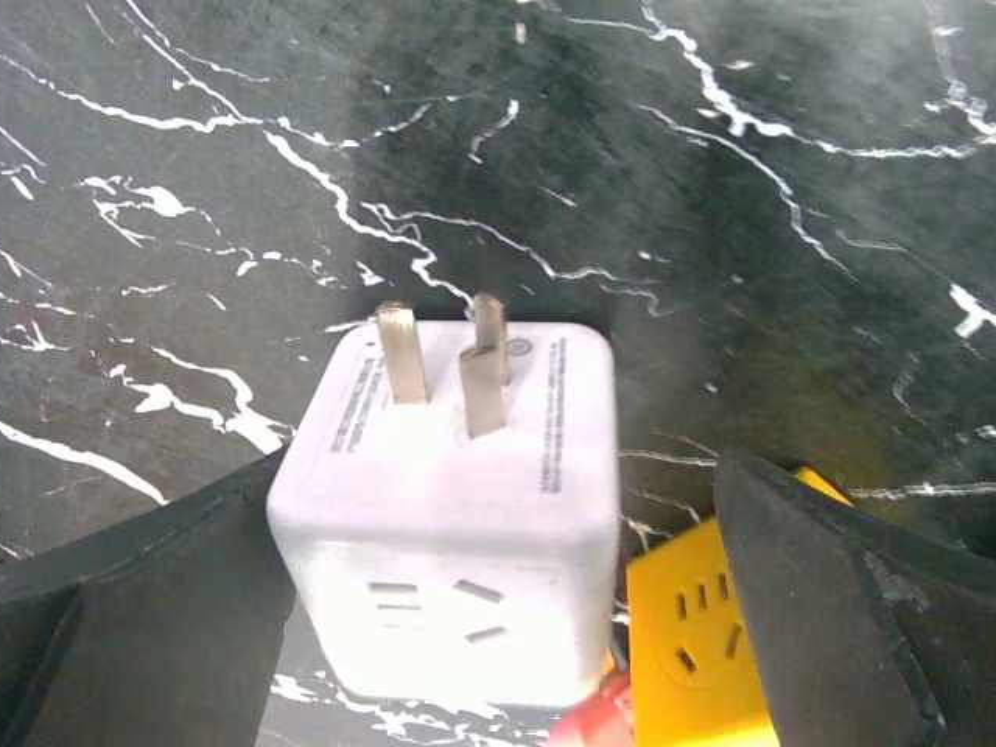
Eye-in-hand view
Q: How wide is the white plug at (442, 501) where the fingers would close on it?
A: 0.057 m
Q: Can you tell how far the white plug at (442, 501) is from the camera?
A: 0.108 m
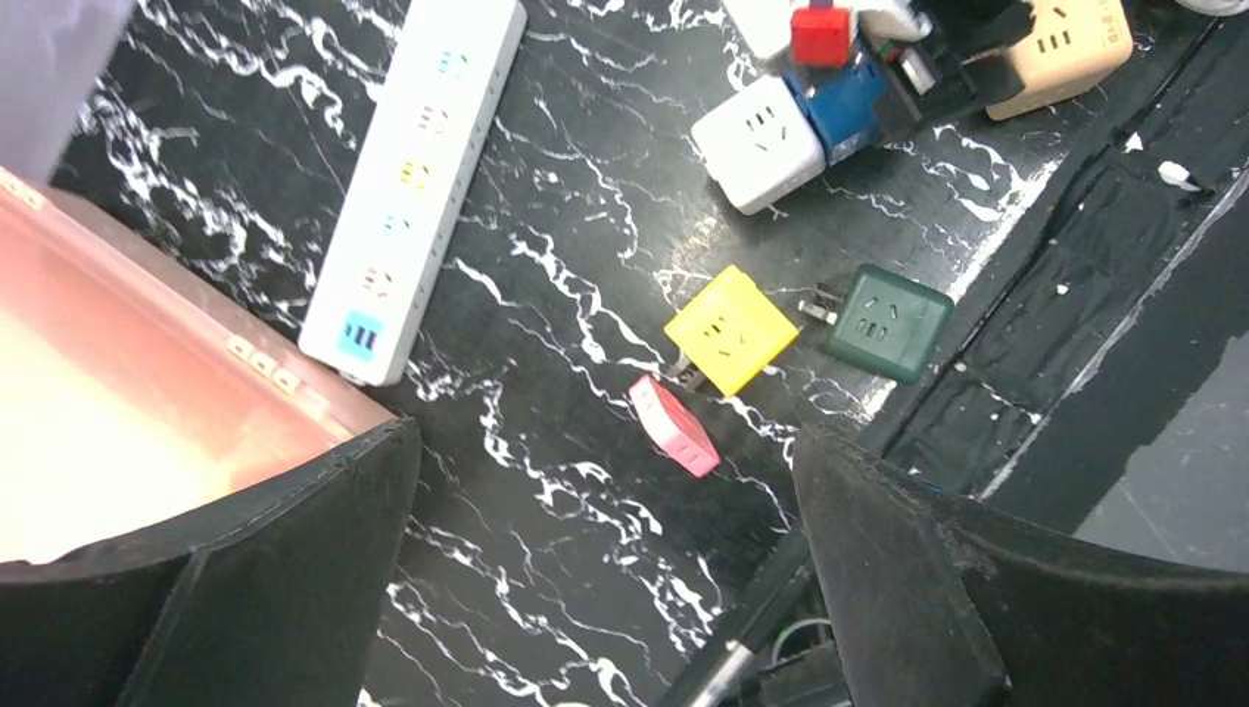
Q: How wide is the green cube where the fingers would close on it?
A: 0.055 m
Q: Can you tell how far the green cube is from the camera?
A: 0.368 m
